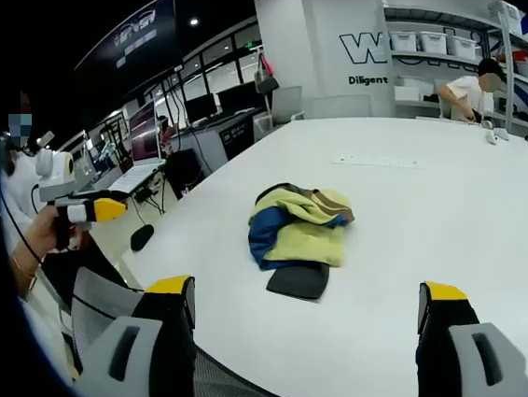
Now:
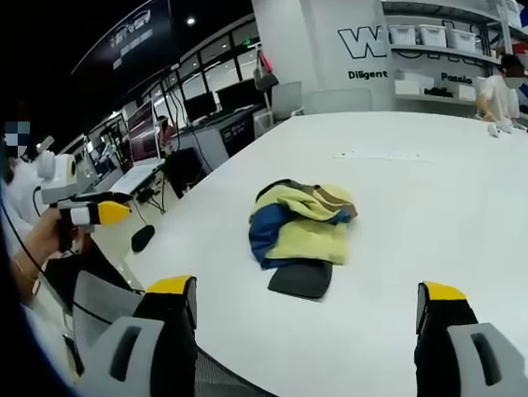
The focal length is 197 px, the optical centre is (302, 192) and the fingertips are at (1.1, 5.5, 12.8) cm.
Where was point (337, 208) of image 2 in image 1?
[335, 212]
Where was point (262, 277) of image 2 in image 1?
[261, 278]
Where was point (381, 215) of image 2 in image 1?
[377, 219]
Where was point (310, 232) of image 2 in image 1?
[308, 234]
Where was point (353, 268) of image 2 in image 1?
[349, 270]
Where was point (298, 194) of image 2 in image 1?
[297, 198]
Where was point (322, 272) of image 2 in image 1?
[319, 274]
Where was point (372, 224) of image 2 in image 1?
[369, 228]
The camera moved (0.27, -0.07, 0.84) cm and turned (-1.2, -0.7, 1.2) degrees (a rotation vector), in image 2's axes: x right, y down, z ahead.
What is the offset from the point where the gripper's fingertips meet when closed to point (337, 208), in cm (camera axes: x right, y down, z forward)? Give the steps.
Match in image 1: (335, 212)
Lens distortion: small
Without the rotation = (335, 212) rotated by (1.2, 0.7, -1.2) degrees = (338, 207)
Parallax in x = 338 - 337 = 1 px, too small to triangulate
Estimated depth ≈ 32.8 cm
Right of the camera = (x - centre x) · depth / focal length = (337 - 302) · 32.8 / 197 = 5.8 cm
Down from the camera = (y - centre y) · depth / focal length = (208 - 192) · 32.8 / 197 = 2.7 cm
Offset = (right, down, depth) - fingertips = (5.8, 2.7, 32.8) - (1.1, 5.5, 12.8) = (4.7, -2.8, 20.0) cm
Between the fingers? no
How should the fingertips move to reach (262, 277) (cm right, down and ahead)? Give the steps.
Match in image 1: (261, 278)
Lens distortion: small
Without the rotation = (261, 278) rotated by (1.2, 0.7, -1.2) degrees = (266, 274)
Parallax in x = 266 - 262 = 4 px, too small to triangulate
Estimated depth ≈ 28.9 cm
Right of the camera ≈ -6.3 cm
Down from the camera ≈ 13.7 cm
Offset = (right, down, depth) - fingertips = (-6.3, 13.7, 28.9) - (1.1, 5.5, 12.8) = (-7.4, 8.2, 16.1) cm
Between the fingers? no
